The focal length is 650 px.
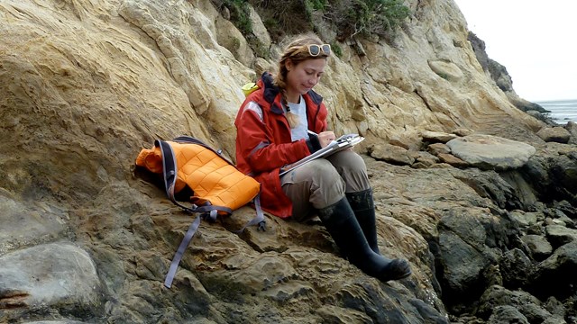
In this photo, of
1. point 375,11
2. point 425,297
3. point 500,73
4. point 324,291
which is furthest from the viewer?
point 500,73

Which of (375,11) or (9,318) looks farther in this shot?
(375,11)

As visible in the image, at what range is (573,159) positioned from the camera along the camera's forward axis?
40.0 ft

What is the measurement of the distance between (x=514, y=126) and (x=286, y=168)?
11494mm

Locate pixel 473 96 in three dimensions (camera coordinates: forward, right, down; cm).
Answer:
(1562, 442, -156)

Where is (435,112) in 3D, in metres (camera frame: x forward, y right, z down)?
(13.81, 3.09, -1.06)

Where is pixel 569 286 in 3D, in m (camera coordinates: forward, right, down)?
(6.93, 2.97, 1.32)

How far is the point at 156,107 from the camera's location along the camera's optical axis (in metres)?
5.14

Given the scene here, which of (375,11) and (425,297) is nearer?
(425,297)

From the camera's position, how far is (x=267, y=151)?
429cm

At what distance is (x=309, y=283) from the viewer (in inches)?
159

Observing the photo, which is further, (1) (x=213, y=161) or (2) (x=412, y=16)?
(2) (x=412, y=16)

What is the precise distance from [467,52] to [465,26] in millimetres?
1580

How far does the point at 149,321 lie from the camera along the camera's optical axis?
334cm

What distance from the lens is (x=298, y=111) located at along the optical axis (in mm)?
4645

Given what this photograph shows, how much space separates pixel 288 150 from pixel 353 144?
436 mm

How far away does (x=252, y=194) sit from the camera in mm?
4246

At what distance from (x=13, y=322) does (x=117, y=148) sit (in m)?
1.63

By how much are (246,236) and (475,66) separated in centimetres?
1615

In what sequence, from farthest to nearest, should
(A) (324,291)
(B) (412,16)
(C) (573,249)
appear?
(B) (412,16) > (C) (573,249) > (A) (324,291)

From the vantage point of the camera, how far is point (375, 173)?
31.2 feet

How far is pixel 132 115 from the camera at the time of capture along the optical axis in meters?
4.70

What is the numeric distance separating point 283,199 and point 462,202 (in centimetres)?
446
